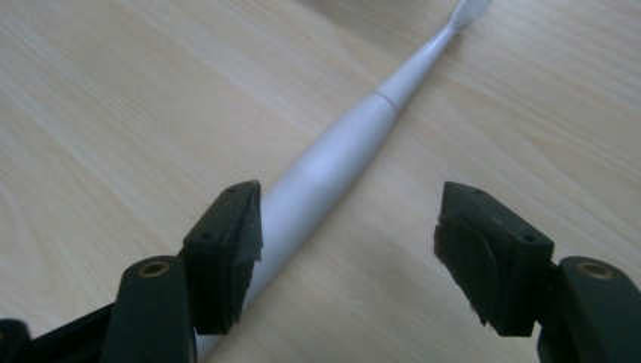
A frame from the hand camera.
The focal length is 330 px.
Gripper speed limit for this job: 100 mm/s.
Query: Estimate the real-world distance between the point at (280,139) and the point at (396,291). Answer in a sentence.
Result: The distance is about 8.9 cm.
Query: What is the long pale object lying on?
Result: The long pale object is lying on a light wood-grain surface.
Query: checking depth order, the toothbrush @ (333,161) or the point at (242,18) nearer the camera? Answer in a sentence.
Result: It looks like the toothbrush @ (333,161) is nearer.
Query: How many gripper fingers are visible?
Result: Two gripper fingers
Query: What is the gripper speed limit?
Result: The gripper speed limit is 100 mm/s.
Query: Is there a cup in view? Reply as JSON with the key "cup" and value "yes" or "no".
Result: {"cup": "no"}
